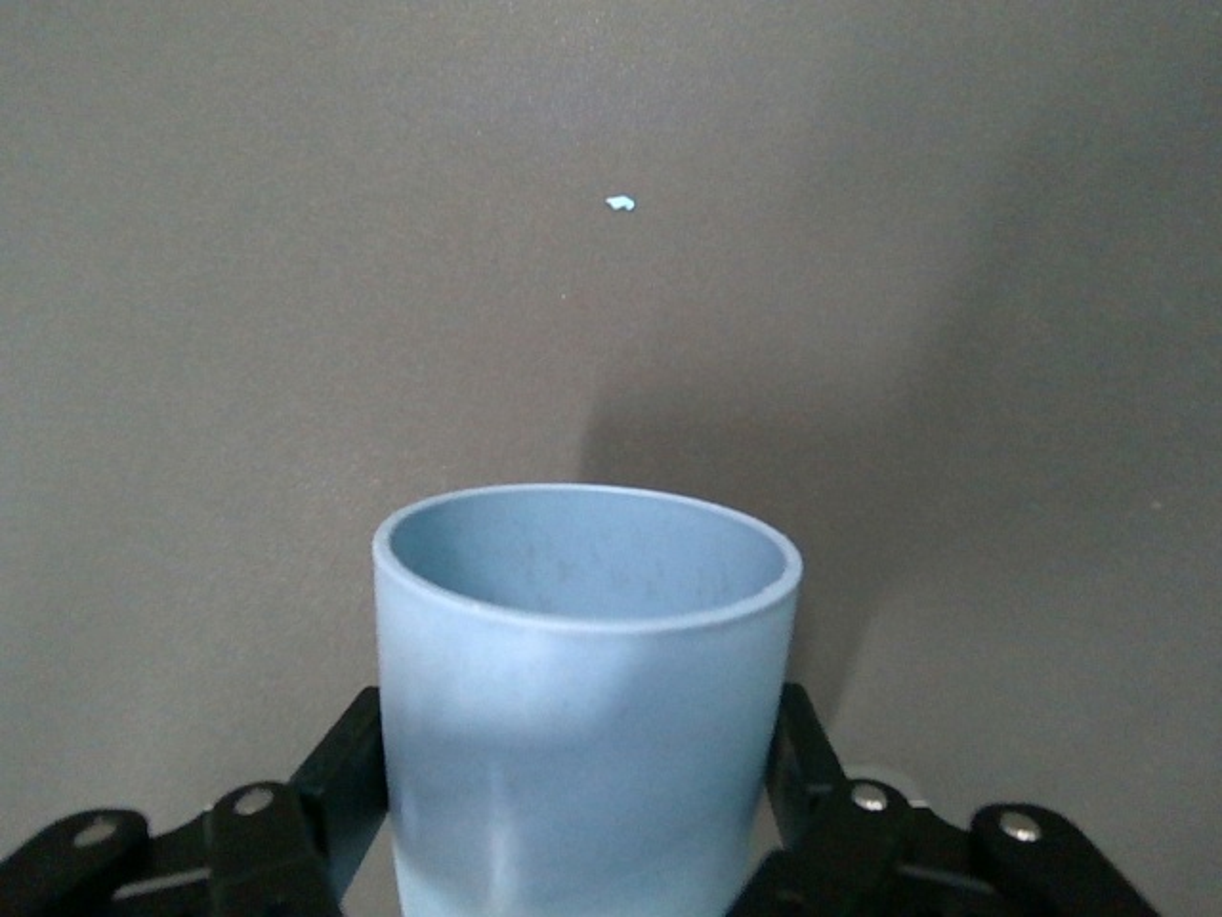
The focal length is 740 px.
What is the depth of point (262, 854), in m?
0.095
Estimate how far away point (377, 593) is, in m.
0.122
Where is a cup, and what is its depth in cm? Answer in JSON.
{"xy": [583, 639], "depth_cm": 10.1}
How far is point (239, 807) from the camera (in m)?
0.108
